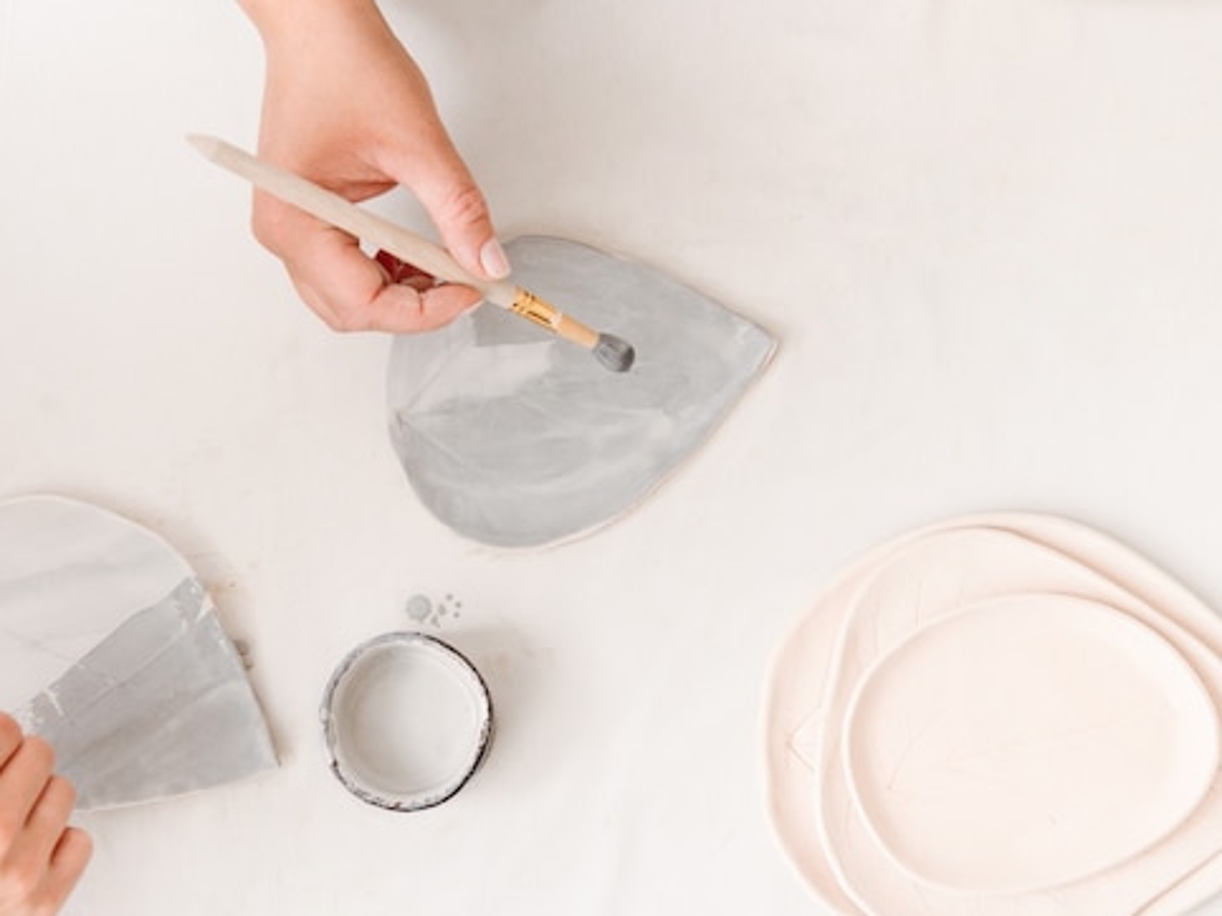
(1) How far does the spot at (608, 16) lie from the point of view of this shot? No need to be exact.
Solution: approx. 87cm
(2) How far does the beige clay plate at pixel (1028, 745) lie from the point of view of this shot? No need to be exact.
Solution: approx. 83cm
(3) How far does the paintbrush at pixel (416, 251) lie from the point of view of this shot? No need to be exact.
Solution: approx. 76cm
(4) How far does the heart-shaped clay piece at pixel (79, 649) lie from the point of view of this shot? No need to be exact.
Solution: approx. 85cm
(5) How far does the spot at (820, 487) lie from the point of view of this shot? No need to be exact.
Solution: approx. 85cm
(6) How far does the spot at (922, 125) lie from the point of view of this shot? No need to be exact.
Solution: approx. 86cm
